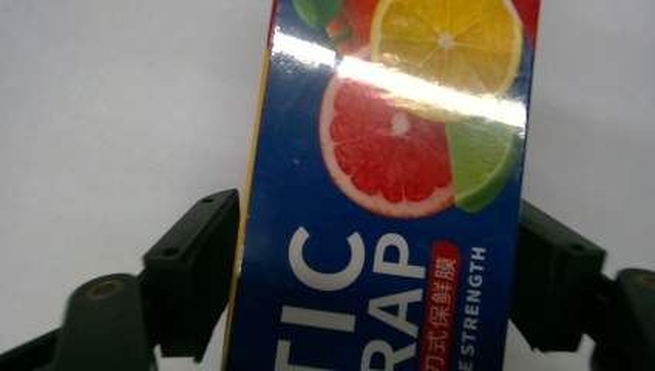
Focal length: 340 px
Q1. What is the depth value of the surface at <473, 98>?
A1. Looks like 0.064 m.

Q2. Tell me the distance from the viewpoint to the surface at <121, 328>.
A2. Looks like 0.050 m.

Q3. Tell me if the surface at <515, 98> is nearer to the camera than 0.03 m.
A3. No

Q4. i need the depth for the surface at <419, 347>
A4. 0.061 m, roughly.

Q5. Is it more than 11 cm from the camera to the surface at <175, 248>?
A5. No

